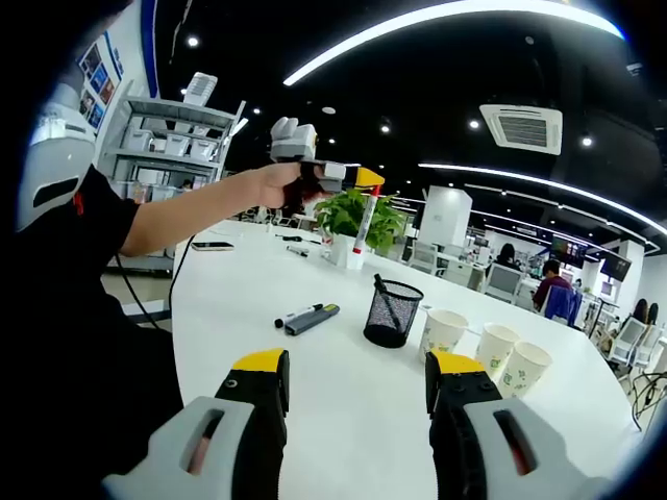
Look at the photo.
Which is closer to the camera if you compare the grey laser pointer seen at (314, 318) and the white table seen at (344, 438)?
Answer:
The white table.
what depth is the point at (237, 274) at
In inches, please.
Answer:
Approx. 20.1 inches.
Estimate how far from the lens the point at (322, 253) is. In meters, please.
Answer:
Approx. 1.038 meters.
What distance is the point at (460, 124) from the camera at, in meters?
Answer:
Approx. 2.555 meters.
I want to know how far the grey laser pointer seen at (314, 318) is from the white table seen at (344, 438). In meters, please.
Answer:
Approx. 0.233 meters.
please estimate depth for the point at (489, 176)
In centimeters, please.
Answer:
Approx. 394.7 centimeters.
